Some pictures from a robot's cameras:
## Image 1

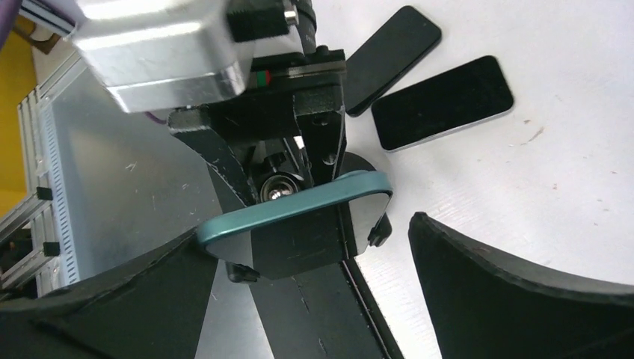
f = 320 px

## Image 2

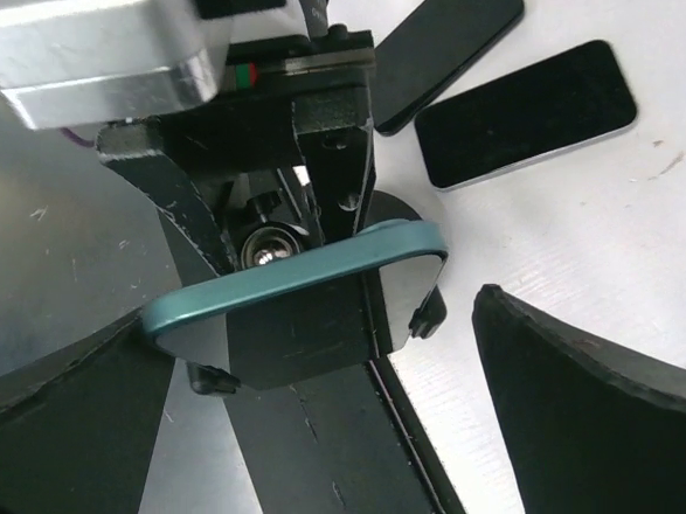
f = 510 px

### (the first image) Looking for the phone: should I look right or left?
right

